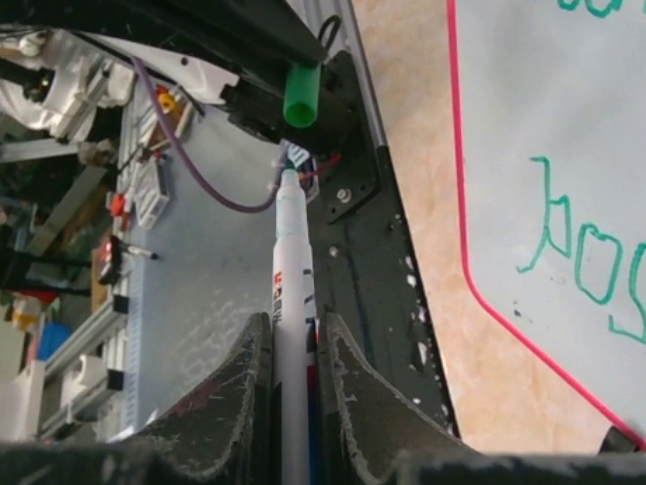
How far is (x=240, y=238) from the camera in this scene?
28.09 inches

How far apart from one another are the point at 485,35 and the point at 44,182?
3.916 meters

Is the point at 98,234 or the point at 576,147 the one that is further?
the point at 98,234

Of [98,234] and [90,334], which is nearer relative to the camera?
[90,334]

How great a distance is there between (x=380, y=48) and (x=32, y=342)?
4005mm

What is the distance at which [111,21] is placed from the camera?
0.579 feet

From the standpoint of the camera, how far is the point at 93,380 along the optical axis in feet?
2.905

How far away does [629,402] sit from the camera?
11.58 inches

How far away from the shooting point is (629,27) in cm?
21.4

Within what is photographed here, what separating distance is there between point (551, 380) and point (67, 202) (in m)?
3.741

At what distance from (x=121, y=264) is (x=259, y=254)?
399 millimetres

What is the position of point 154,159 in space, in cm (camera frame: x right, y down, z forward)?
(-27.1, -13.4, 97.2)

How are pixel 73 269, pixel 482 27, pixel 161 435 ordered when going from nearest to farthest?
pixel 161 435, pixel 482 27, pixel 73 269

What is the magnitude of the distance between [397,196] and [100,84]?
43.47 inches

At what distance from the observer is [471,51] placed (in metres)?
0.303

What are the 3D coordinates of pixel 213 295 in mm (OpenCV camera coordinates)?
(-130, 62, 720)

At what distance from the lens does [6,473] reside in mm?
32

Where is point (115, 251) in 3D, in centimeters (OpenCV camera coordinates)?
(-33.8, 1.5, 98.3)

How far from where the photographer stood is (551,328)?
0.334 m

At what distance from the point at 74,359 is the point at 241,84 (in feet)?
2.184

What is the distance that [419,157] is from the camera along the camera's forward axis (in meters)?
0.528

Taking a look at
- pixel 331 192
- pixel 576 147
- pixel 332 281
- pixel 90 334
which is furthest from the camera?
pixel 90 334

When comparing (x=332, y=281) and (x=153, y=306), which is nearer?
(x=332, y=281)
